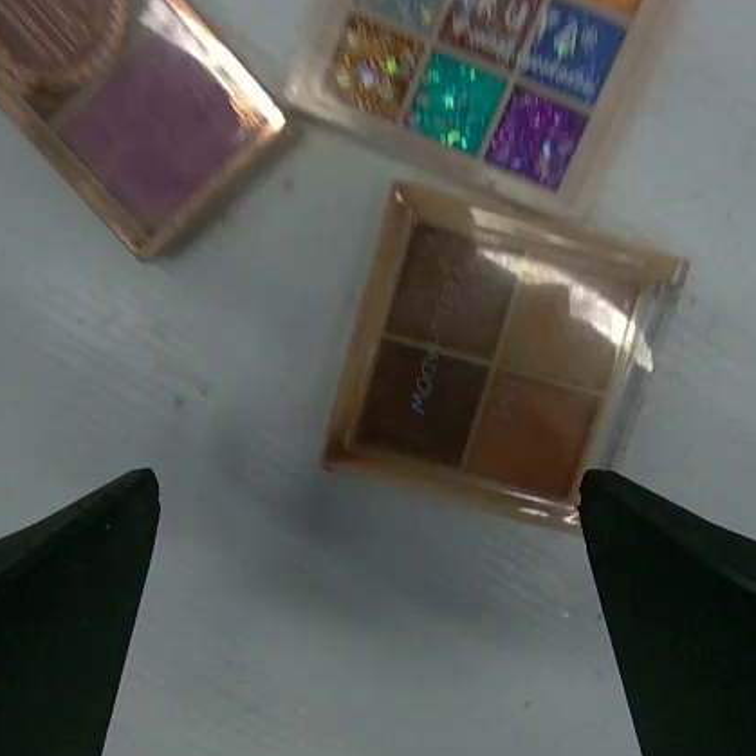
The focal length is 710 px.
[request] Sweeping the glitter palette at pixel (513,47) away from the pink-purple palette at pixel (87,67) means moving it which way in the image, right or left?
(a) right
(b) left
[reply] (a) right
[request] To guide a person at the camera from the brown four-pan palette at pixel (500,361) to the pink-purple palette at pixel (87,67), do I say go right or left?
(a) right
(b) left
[reply] (b) left
[request] To push the brown four-pan palette at pixel (500,361) aside, should the gripper travel along the left or right part of the frame?
(a) right
(b) left
[reply] (a) right
[request] If you crop this photo a little at a time from the top edge, which of the glitter palette at pixel (513,47) or the brown four-pan palette at pixel (500,361) gets cut off first?
(a) the glitter palette
(b) the brown four-pan palette
[reply] (a) the glitter palette
[request] Ranking the objects by how close they appear to the image's bottom edge, closest first, does the brown four-pan palette at pixel (500,361) rank above the pink-purple palette at pixel (87,67)?
(a) no
(b) yes
[reply] (b) yes
